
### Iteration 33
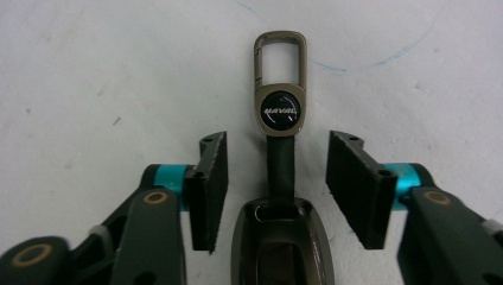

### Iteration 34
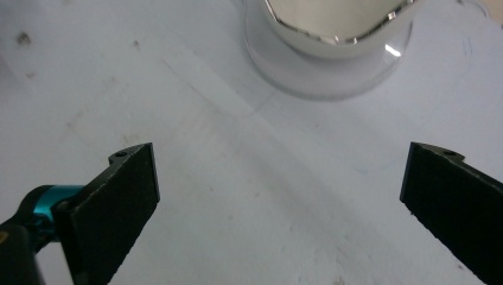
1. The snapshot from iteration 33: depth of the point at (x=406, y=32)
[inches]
4.2 inches
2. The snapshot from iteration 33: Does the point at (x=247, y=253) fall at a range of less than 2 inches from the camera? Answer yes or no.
no
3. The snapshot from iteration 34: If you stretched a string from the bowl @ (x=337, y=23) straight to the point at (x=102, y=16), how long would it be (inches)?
10.8 inches
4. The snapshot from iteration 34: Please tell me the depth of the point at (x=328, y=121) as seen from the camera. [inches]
9.9 inches
